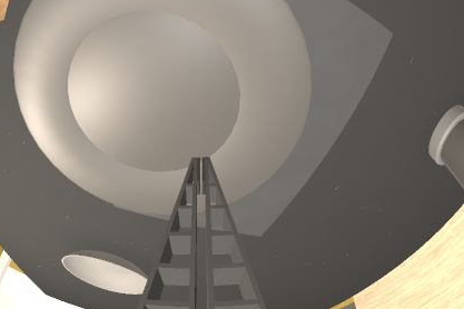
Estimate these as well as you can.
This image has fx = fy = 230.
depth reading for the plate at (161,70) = 17.7 centimeters
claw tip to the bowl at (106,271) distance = 42.3 centimeters
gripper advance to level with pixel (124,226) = 7.4 centimeters
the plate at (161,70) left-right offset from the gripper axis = left: 3.0 centimeters
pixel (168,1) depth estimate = 14.5 centimeters
